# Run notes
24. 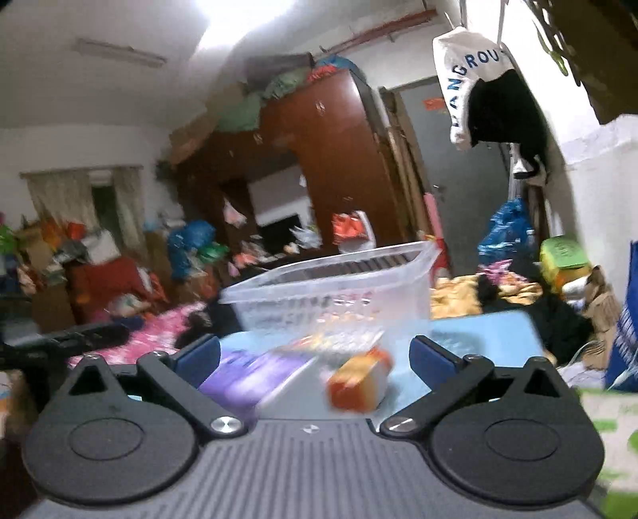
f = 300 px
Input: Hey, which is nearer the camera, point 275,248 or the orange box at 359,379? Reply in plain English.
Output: Between the orange box at 359,379 and point 275,248, the nearer to the camera turns out to be the orange box at 359,379.
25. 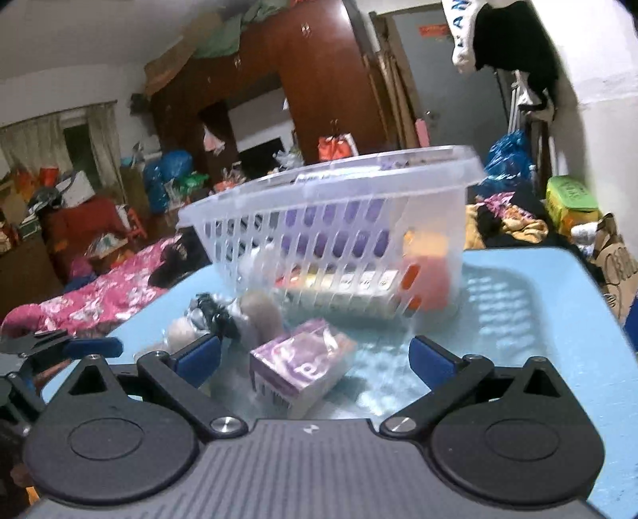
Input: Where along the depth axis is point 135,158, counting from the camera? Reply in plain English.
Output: In camera coordinates, point 135,158 has a depth of 2.96 meters.
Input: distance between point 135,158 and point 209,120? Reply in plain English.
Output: The actual distance between point 135,158 and point 209,120 is close to 1.04 meters.
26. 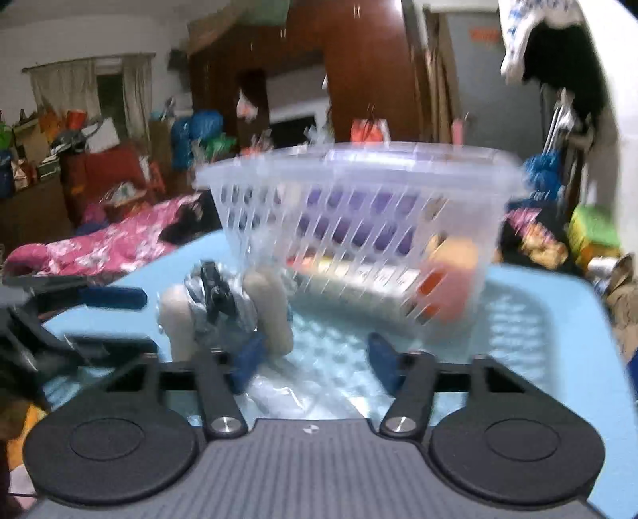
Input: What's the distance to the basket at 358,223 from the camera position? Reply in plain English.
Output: The scene depth at the basket at 358,223 is 0.21 meters.
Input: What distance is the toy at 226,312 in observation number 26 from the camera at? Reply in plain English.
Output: Looking through the camera, the toy at 226,312 in observation number 26 is about 0.16 meters away.
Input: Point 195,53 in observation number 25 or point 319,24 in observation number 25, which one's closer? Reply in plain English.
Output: Looking at point 319,24 in observation number 25 and point 195,53 in observation number 25, the camera sits closer to point 319,24 in observation number 25.
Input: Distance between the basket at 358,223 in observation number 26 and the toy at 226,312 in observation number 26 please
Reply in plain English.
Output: The Euclidean distance from the basket at 358,223 in observation number 26 to the toy at 226,312 in observation number 26 measures 0.11 meters.
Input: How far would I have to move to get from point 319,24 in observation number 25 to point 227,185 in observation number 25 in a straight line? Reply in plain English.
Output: Straight-line distance, point 319,24 in observation number 25 to point 227,185 in observation number 25: 1.94 meters.
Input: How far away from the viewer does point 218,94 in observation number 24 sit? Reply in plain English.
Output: The distance between the lens and point 218,94 in observation number 24 is 2.97 meters.
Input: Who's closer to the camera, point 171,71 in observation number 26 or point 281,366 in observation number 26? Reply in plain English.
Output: Of point 281,366 in observation number 26 and point 171,71 in observation number 26, the one nearer the lens is point 281,366 in observation number 26.
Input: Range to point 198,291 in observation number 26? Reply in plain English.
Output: The range from the camera to point 198,291 in observation number 26 is 0.16 meters.
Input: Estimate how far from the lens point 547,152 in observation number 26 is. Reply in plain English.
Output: The camera is separated from point 547,152 in observation number 26 by 1.19 meters.
